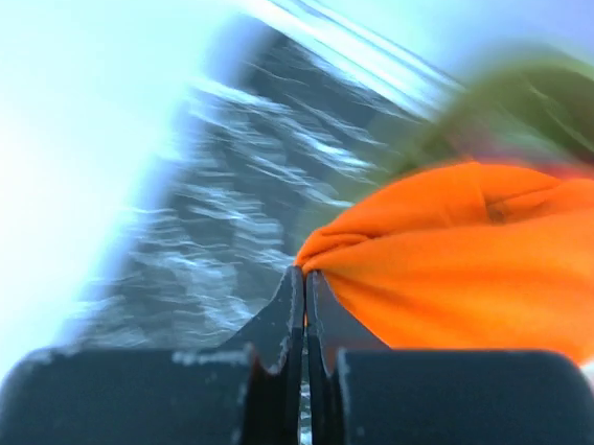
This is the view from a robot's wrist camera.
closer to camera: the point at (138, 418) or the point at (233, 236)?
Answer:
The point at (138, 418)
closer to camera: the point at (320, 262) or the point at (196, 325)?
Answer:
The point at (320, 262)
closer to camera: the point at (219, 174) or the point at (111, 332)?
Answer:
The point at (219, 174)
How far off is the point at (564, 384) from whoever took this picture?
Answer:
Around 3.2 cm
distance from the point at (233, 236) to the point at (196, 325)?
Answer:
Around 15.8 cm
